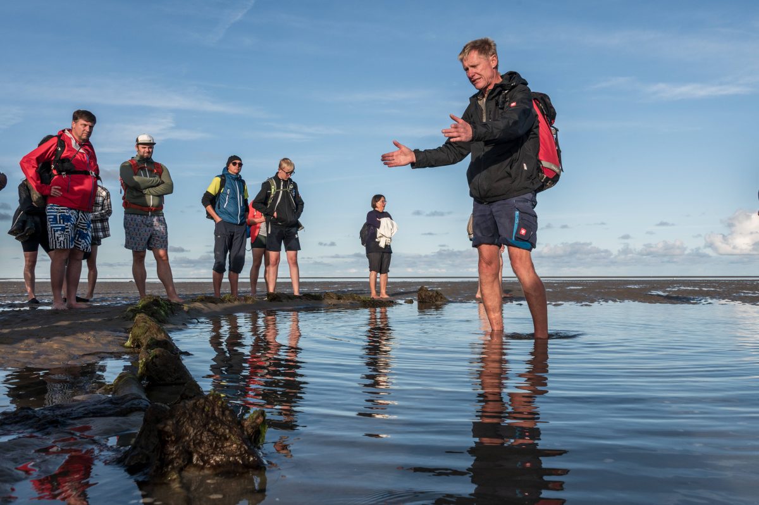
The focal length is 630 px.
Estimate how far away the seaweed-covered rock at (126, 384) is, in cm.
337.3
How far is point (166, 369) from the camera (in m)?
3.746
